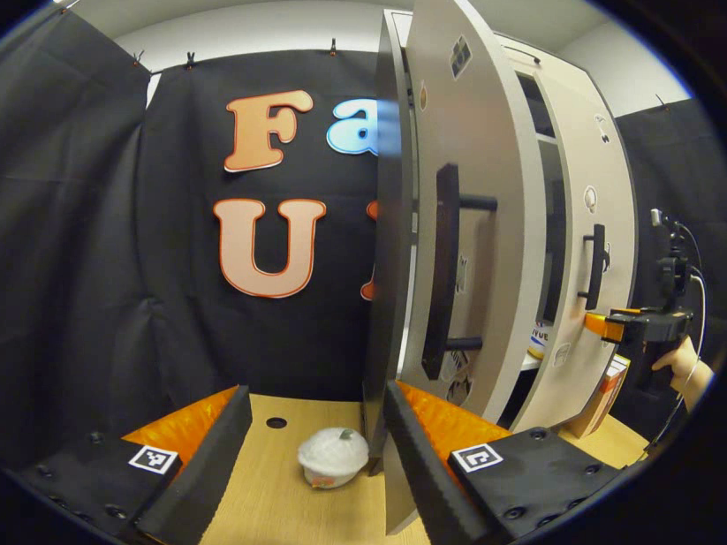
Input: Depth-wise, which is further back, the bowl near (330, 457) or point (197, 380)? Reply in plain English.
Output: Point (197, 380) is the more distant one.
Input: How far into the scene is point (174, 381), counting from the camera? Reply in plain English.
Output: Estimated at 69.7 cm.
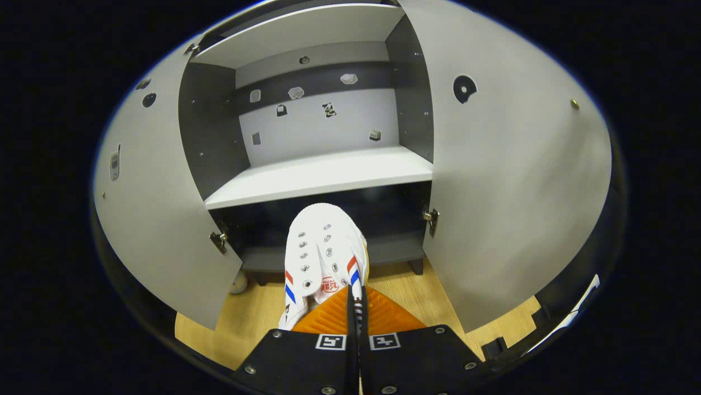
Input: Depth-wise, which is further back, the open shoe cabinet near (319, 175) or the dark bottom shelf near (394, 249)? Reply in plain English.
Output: The dark bottom shelf is the more distant one.
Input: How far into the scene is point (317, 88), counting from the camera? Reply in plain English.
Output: Estimated at 39.8 cm.
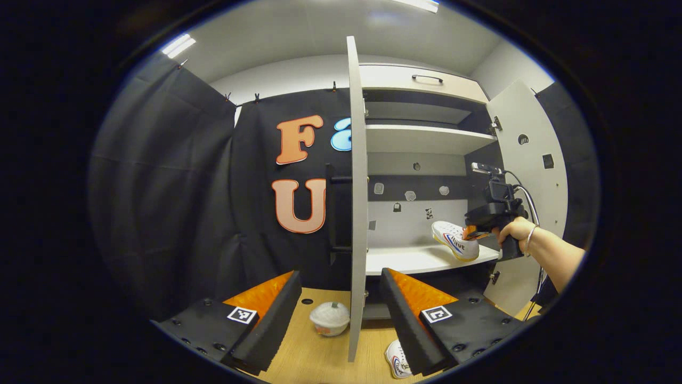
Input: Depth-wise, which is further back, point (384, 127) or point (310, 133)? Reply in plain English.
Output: Point (310, 133) is the more distant one.
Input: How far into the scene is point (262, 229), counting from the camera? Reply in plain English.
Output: Estimated at 90.6 cm.
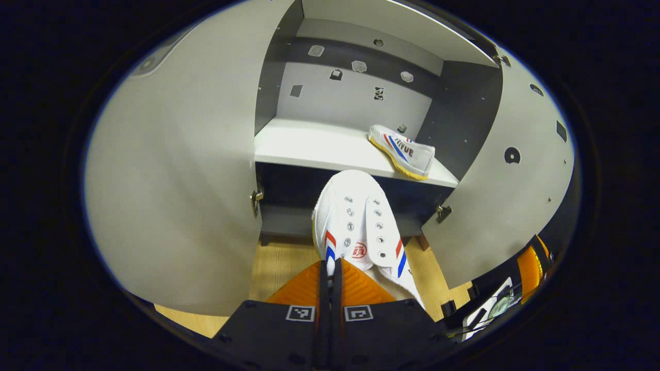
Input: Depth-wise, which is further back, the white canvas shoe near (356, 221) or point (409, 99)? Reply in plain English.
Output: Point (409, 99) is the more distant one.
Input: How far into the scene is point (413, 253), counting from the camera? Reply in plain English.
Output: Estimated at 46.0 cm.
